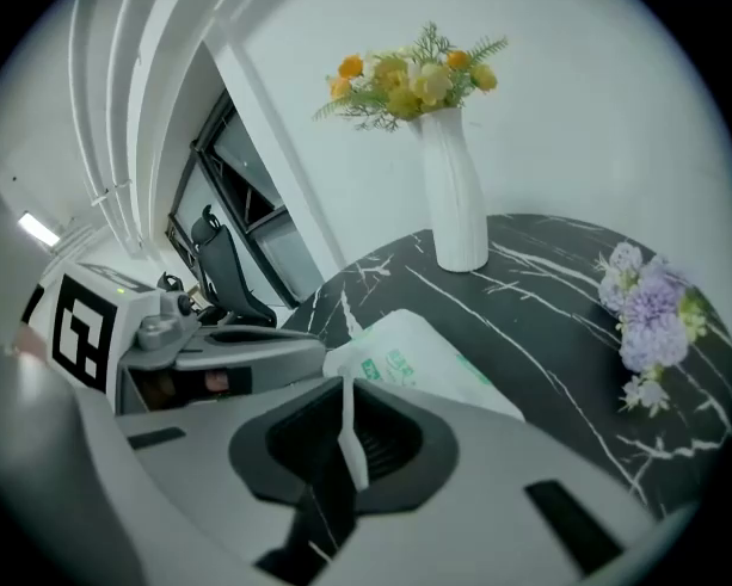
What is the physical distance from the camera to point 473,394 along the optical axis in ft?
0.39

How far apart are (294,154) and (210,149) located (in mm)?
1227

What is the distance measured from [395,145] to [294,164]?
34.9cm

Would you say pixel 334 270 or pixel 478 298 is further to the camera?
pixel 334 270

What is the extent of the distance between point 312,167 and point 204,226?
748 millimetres

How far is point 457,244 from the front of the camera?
0.26 meters

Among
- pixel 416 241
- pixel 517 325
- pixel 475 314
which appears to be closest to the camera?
pixel 517 325

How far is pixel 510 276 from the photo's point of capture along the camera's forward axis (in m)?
0.24

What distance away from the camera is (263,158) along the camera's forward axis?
1.666 ft

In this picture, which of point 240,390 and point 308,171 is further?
point 308,171

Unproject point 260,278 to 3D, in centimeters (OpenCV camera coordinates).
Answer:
(-106.0, -14.7, 165.1)

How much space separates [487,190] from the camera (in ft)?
1.30

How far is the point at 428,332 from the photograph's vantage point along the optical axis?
16.9 centimetres

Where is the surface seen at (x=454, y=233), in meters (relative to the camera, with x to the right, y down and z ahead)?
(0.136, -0.091, 0.257)

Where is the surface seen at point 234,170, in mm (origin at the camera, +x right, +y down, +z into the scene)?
(-1052, -1015, 1085)

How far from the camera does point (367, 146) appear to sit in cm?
43.7

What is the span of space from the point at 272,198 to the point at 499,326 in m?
1.61

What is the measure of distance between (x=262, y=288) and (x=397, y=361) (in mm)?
2014

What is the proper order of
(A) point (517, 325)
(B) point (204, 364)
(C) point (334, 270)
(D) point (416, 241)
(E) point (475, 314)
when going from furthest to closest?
1. (C) point (334, 270)
2. (D) point (416, 241)
3. (E) point (475, 314)
4. (A) point (517, 325)
5. (B) point (204, 364)

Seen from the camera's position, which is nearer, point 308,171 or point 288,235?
point 308,171

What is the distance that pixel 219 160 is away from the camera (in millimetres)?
982

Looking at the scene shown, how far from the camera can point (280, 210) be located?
999 millimetres

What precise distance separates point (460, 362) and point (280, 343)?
0.14 metres
